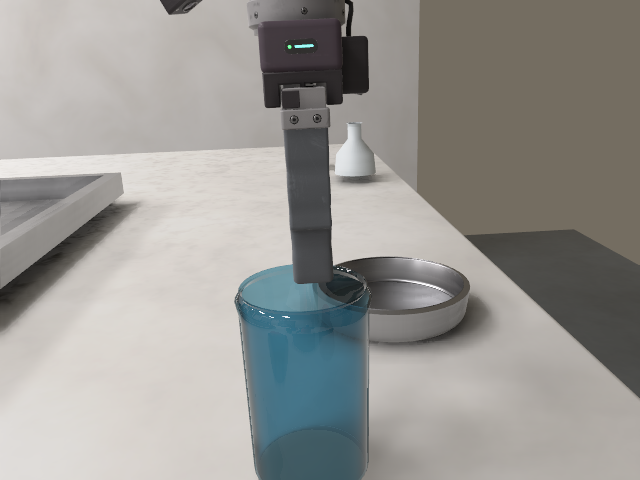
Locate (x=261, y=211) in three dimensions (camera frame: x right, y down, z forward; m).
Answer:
(-0.126, -0.062, 1.198)

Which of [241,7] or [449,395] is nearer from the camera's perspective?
[449,395]

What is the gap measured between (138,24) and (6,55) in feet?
2.066

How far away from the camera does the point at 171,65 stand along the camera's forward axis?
8.632ft

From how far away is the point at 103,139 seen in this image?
2.711m

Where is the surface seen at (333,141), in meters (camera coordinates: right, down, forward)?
(0.068, -0.494, 2.784)

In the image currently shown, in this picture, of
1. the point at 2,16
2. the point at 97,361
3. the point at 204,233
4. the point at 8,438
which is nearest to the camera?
the point at 8,438

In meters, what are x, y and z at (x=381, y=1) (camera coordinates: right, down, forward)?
(0.289, -1.120, 2.606)

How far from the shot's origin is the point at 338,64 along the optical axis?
0.321m

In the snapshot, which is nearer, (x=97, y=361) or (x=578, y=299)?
(x=97, y=361)

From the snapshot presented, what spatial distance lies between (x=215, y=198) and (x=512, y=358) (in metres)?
0.919

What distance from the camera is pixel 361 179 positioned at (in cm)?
149.5

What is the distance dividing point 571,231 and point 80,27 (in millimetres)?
3088

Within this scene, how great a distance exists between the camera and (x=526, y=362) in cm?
55.9

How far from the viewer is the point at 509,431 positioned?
456 millimetres

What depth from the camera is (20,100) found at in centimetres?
263.5

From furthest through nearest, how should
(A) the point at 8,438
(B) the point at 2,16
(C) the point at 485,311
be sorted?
(B) the point at 2,16
(C) the point at 485,311
(A) the point at 8,438

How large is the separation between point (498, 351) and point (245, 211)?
73.4 cm

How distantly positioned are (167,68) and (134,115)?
279 millimetres

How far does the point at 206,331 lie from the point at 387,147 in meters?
2.282

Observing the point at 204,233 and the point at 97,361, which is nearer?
the point at 97,361

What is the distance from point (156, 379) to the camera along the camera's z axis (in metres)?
0.555

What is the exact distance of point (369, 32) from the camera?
264.3 centimetres
